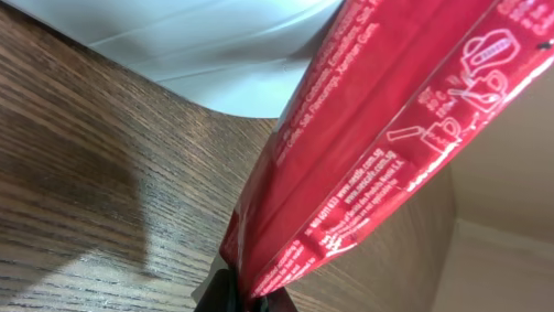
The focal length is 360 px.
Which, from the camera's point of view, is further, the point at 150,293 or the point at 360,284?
the point at 360,284

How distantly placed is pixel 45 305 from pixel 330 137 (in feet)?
0.270

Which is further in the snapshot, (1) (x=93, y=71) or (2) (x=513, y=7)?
(1) (x=93, y=71)

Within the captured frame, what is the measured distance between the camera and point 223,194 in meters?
0.135

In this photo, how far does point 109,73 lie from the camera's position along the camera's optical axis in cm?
8.8

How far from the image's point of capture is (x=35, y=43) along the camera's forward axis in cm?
7.3

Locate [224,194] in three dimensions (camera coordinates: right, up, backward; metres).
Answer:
(-0.021, -0.015, -0.136)

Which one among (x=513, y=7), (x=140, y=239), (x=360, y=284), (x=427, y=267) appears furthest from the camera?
(x=427, y=267)

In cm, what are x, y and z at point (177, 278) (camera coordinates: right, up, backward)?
(-3.5, -4.3, -12.4)

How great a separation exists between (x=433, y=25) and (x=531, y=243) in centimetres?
77.0

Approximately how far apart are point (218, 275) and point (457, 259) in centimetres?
73.2

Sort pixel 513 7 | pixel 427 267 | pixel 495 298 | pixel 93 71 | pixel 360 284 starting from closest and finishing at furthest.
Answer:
pixel 513 7, pixel 93 71, pixel 360 284, pixel 427 267, pixel 495 298

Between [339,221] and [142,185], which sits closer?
[339,221]

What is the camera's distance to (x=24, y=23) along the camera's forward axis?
0.231 ft

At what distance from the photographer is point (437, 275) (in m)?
0.683

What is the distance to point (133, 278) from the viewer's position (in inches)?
4.23

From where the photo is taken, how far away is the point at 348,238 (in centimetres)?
7.1

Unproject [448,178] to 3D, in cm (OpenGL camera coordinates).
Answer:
(26.5, -3.4, -57.5)

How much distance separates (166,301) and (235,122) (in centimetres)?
6.8

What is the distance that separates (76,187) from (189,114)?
1.63 inches

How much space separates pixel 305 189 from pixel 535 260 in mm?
761

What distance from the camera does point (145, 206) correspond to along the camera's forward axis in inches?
4.18

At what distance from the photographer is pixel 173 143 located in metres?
0.111
